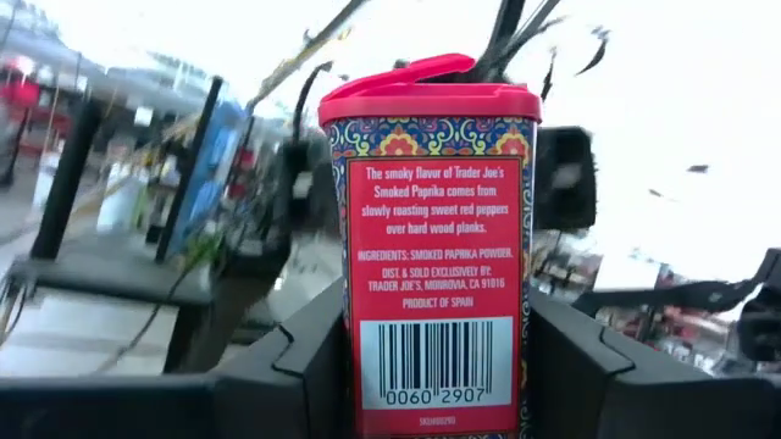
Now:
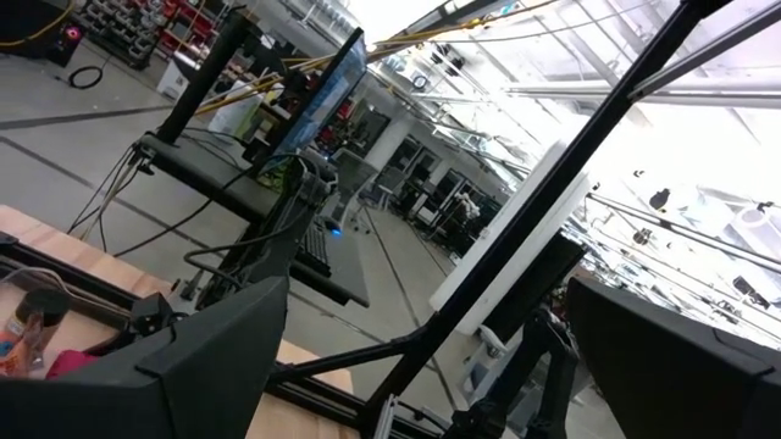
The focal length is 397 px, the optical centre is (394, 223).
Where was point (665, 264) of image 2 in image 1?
hidden
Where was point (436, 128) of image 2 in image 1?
hidden
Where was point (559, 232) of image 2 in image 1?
hidden
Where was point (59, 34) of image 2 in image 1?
out of view
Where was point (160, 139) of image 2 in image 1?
[38, 261]
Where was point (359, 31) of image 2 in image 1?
[217, 83]
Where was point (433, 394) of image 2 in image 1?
hidden
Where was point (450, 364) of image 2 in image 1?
hidden
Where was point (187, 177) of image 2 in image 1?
[84, 291]
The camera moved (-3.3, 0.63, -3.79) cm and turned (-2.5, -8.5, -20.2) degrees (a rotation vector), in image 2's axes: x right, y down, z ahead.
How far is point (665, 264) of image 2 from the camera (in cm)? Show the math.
Same point in image 1: hidden, so can't triangulate
Depth by eye ≈ 399.5 cm
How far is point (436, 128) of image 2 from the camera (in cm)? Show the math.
Same point in image 1: hidden, so can't triangulate
Depth by eye ≈ 524.3 cm
